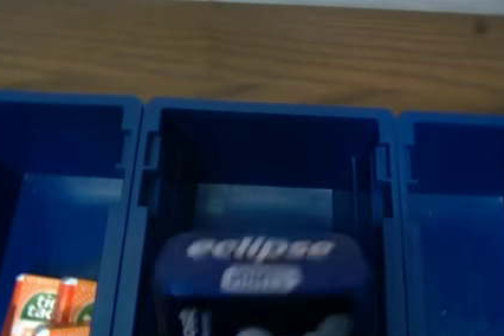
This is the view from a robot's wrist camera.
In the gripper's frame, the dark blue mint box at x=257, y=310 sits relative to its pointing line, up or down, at 32 mm up.
